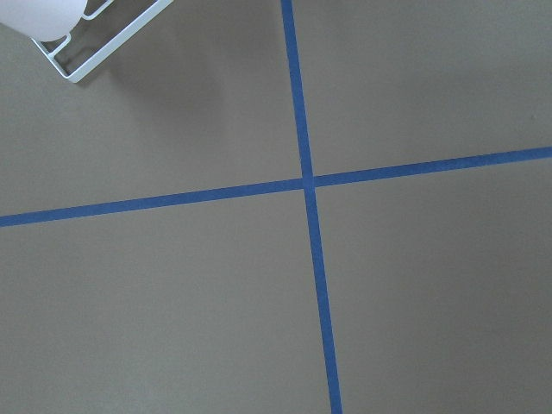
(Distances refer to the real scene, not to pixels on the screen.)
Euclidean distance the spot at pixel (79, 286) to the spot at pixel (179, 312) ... 9.8 centimeters
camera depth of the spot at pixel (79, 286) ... 37.6 centimeters
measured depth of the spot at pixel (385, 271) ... 36.4 centimeters
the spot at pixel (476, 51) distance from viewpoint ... 35.9 centimeters
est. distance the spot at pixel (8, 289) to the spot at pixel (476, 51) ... 48.6 centimeters
